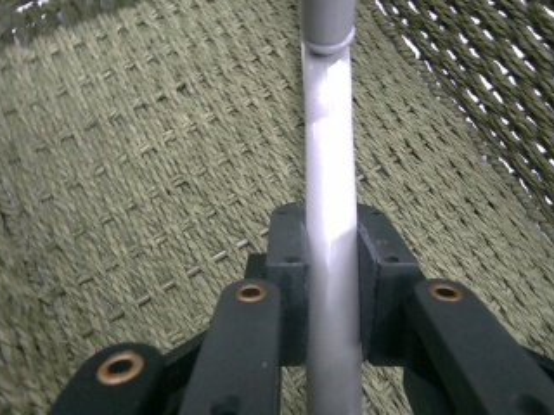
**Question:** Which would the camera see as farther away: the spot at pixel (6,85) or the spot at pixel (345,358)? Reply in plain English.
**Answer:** When the spot at pixel (6,85) and the spot at pixel (345,358) are compared by camera distance, the farther is the spot at pixel (6,85).

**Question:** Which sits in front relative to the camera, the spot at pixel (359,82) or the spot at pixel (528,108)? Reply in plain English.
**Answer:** In the comparison between the spot at pixel (359,82) and the spot at pixel (528,108), the closer to the camera is the spot at pixel (528,108).

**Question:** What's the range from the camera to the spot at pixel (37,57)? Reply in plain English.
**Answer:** Relative to the camera, the spot at pixel (37,57) sits at a depth of 21.5 cm.

